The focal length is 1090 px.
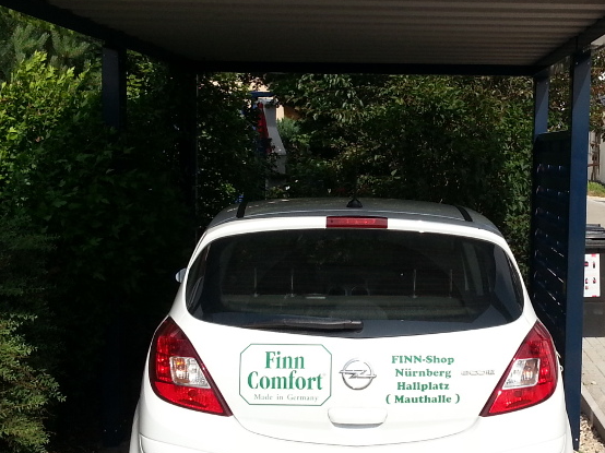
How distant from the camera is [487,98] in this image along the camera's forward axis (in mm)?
10619

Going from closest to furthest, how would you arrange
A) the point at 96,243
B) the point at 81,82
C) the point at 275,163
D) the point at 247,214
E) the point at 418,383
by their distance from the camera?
the point at 418,383
the point at 247,214
the point at 96,243
the point at 81,82
the point at 275,163

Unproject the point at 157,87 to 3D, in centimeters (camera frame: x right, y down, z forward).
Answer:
(-109, -105, 842)

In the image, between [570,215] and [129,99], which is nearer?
[570,215]

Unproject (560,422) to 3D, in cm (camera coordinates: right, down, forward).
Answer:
(101, 77, 421)

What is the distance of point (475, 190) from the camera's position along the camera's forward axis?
9.80m

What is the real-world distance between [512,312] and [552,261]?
295 cm

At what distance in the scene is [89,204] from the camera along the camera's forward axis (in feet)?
20.7

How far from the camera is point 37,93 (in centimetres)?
708

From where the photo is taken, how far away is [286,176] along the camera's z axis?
1076 cm

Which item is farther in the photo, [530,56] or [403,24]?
[530,56]

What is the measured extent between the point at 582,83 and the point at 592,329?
3995mm

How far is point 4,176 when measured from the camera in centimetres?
673

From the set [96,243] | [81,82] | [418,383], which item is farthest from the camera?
[81,82]

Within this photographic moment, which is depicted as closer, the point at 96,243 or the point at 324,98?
the point at 96,243

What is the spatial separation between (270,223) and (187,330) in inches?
23.0

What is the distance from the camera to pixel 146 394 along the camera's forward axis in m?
4.35

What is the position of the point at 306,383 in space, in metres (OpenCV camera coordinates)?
(0.02, 0.58, 4.09)

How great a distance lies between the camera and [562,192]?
6652mm

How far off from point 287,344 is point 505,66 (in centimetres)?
489

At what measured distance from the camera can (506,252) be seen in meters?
4.53

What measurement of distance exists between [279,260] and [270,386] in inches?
24.3

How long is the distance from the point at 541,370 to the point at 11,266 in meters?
2.79
